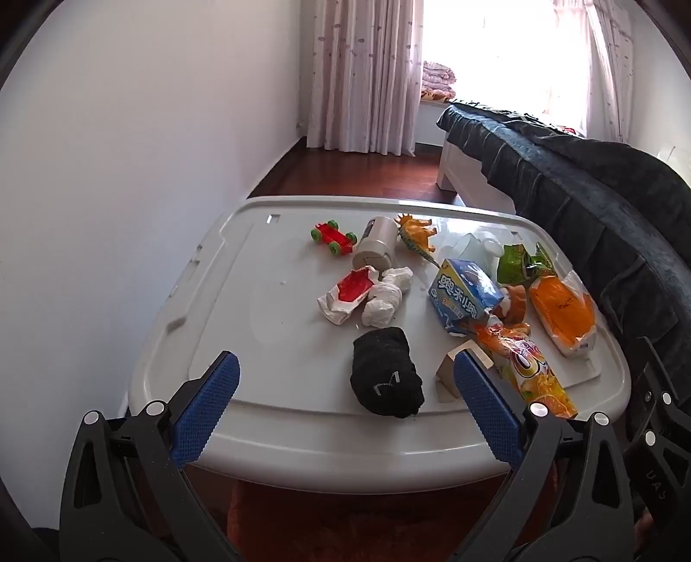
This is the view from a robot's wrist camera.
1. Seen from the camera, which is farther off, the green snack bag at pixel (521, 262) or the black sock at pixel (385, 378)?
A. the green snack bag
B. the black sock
A
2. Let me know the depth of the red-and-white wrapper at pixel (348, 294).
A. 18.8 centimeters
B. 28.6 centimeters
B
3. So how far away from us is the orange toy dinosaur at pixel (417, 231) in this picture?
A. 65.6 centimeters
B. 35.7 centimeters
B
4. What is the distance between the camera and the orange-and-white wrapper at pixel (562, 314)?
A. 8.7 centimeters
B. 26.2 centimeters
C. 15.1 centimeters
B
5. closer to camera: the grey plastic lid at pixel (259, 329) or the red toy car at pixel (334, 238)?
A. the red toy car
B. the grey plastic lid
B
